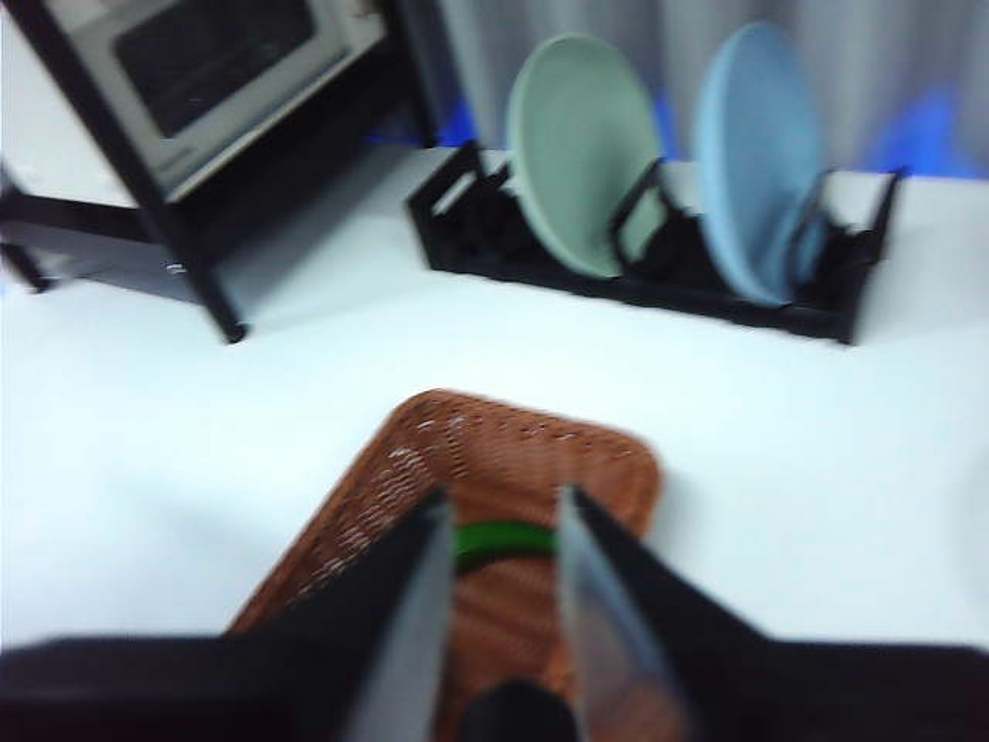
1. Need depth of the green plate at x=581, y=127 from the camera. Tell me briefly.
I'd say 0.61 meters.
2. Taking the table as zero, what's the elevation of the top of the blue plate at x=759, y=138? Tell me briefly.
Its top is 0.20 meters up.
